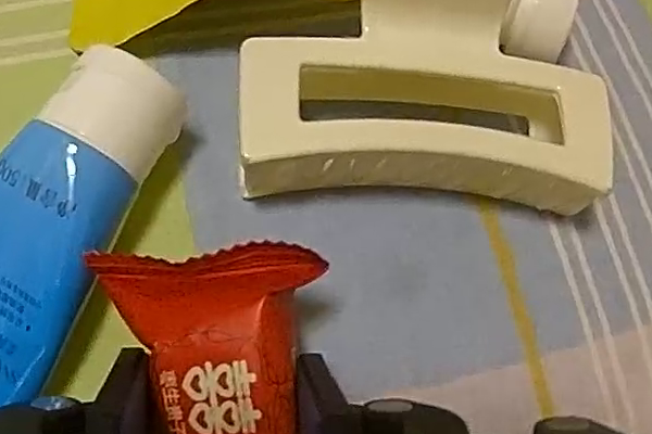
For my depth test, please say which of the red sachet and the white cap seen at (115, 104) is the farther object. Tell me briefly.
Answer:
the white cap
the white cap seen at (115, 104), width
I need it in millimetres. Tell me briefly.
Answer:
Close to 27mm.
